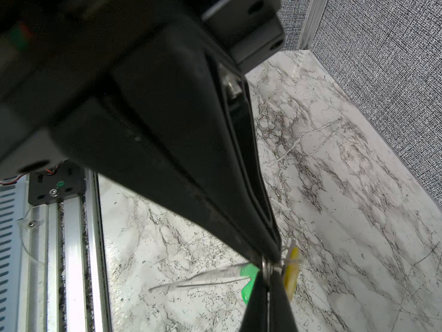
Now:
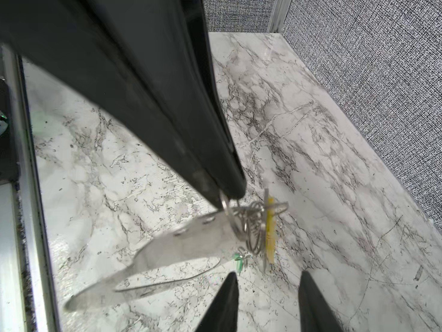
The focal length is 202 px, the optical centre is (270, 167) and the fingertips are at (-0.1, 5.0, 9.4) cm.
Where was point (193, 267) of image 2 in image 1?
[222, 281]
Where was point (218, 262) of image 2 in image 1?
[244, 278]
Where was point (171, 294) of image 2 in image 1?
[202, 306]
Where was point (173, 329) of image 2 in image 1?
out of view
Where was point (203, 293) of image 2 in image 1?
[231, 308]
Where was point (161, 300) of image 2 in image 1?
[193, 311]
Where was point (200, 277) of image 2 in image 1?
[228, 292]
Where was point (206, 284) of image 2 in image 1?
[233, 299]
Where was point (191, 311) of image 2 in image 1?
[219, 324]
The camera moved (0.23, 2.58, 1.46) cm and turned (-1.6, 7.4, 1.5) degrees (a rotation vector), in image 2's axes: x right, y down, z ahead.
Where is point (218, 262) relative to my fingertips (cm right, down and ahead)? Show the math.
In image 1: (244, 278)
Lens distortion: small, but non-square pixels can throw off triangulation
Depth by eye ≈ 32.4 cm
Right of the camera ≈ -8.3 cm
Down from the camera ≈ 14.4 cm
Offset = (right, down, depth) - fingertips = (-8.3, 14.4, 32.4) - (-0.1, 5.0, 9.4) = (-8.2, 9.4, 23.0) cm
Between the fingers? no
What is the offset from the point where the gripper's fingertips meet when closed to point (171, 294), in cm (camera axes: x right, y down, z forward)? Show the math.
In image 1: (202, 306)
Lens distortion: small, but non-square pixels can throw off triangulation
Depth by eye ≈ 28.7 cm
Right of the camera ≈ -14.0 cm
Down from the camera ≈ 17.0 cm
Offset = (right, down, depth) - fingertips = (-14.0, 17.0, 28.7) - (-0.1, 5.0, 9.4) = (-13.9, 12.0, 19.3) cm
Between the fingers? no
